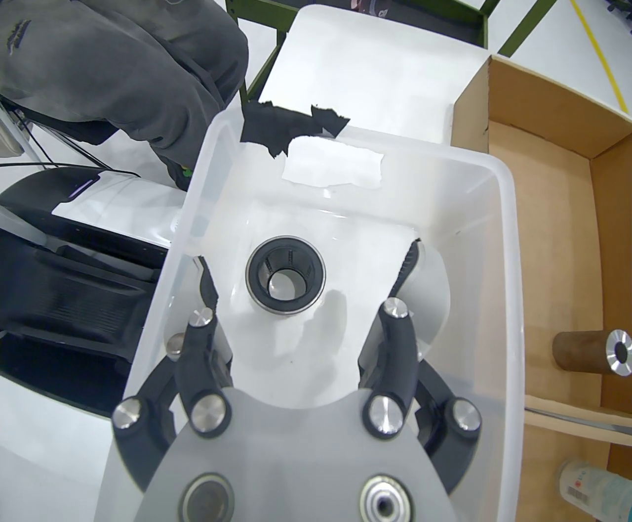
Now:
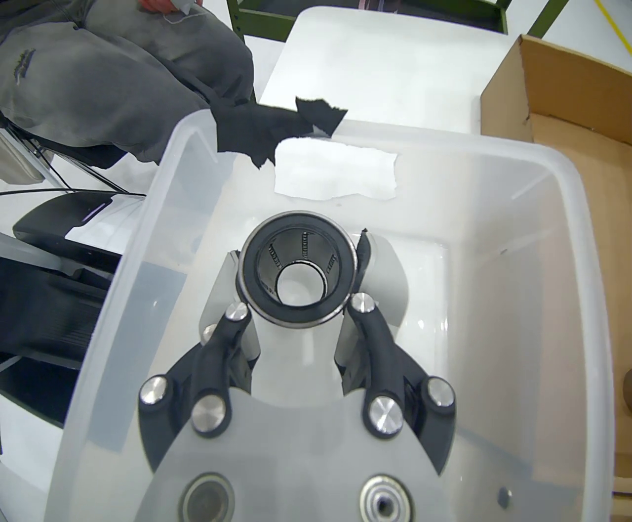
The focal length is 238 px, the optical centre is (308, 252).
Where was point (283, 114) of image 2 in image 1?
[300, 117]
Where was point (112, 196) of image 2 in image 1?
[100, 173]
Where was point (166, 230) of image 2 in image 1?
[203, 203]
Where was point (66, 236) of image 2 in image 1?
[53, 212]
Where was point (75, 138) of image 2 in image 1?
[68, 113]
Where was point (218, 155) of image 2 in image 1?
[240, 144]
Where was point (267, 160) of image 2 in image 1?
[282, 152]
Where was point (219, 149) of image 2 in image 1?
[241, 140]
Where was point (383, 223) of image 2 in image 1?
[368, 208]
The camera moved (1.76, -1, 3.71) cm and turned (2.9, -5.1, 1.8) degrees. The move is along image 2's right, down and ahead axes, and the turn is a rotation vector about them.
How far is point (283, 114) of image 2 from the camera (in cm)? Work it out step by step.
Match in image 1: (300, 117)
Lens distortion: small
Without the rotation = (300, 117) rotated by (-2.9, 5.1, -1.8) degrees = (317, 132)
Shift in x = 317 - 283 = 34 px
Pixels from centre = 317 - 308 = 9 px
Depth = (focal length × move right - pixels from centre × move ahead) / shift = (238 × 1.76 - 9 × 3.71) / 34 = (418.88 - 33.39) / 34 = 385.49 / 34 = 11.3 cm
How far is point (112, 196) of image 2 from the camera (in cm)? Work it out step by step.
Match in image 1: (100, 173)
Lens distortion: too large to triangulate
Depth ≈ 51.5 cm
